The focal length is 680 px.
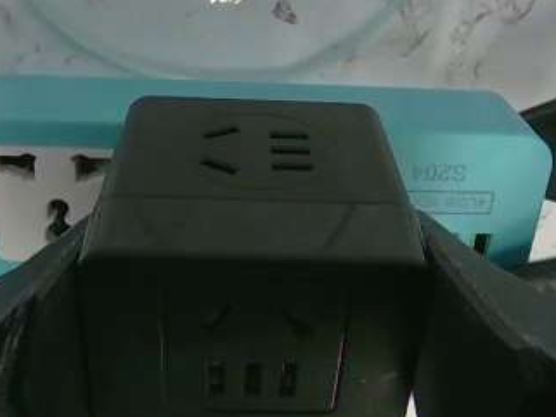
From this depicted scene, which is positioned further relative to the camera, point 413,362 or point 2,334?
point 413,362

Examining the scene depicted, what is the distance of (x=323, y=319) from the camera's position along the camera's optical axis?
115mm

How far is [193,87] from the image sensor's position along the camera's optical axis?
0.178 m

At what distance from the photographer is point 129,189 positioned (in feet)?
0.397

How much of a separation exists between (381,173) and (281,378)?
0.042 m

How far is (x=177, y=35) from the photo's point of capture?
0.738 ft

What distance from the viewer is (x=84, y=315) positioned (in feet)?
0.372

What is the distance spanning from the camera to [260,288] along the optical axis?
112mm

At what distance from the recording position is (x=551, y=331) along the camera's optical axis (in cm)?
8.5

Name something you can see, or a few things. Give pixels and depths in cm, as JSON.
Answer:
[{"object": "socket strip", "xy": [489, 161], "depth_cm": 17.6}, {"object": "black plug", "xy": [252, 161], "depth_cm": 13.0}, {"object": "plug cube", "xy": [252, 241], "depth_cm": 11.2}]

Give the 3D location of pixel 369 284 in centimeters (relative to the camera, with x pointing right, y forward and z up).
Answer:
(1.5, 11.2, -1.2)

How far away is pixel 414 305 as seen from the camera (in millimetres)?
116

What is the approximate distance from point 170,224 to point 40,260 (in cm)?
2.2

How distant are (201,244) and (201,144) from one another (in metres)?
0.029

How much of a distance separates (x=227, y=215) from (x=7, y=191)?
0.258 feet

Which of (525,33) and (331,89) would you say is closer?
(331,89)

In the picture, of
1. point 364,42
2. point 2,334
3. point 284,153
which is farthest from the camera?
point 364,42

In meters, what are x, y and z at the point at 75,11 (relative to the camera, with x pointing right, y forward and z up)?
(-0.065, 0.210, 0.063)
